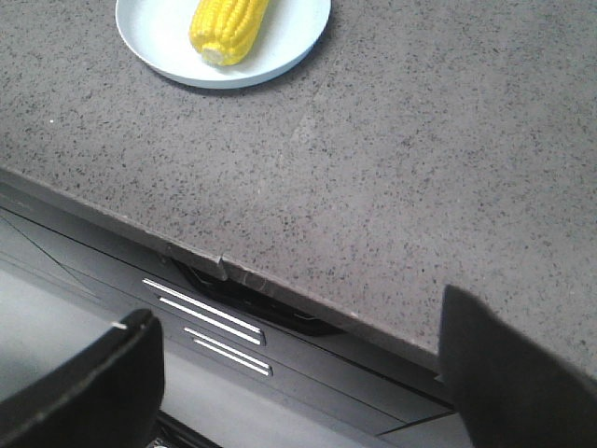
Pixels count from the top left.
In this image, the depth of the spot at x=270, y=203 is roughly 13.0 inches.
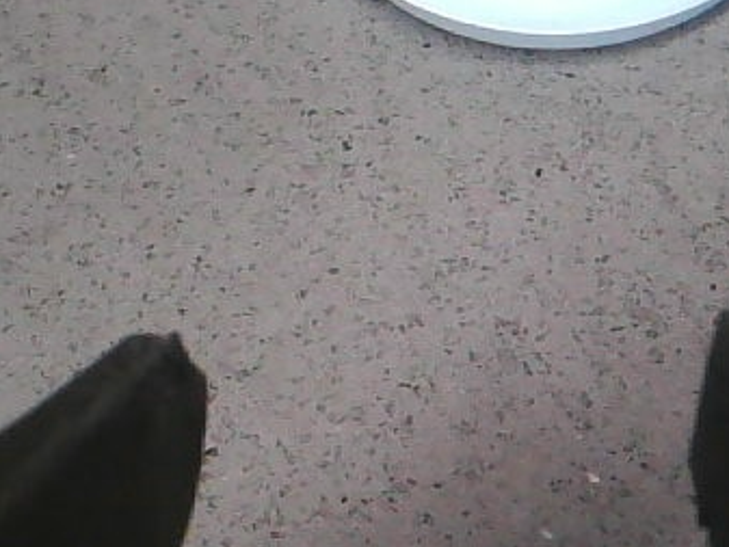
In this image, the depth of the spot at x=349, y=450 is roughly 11.5 inches.
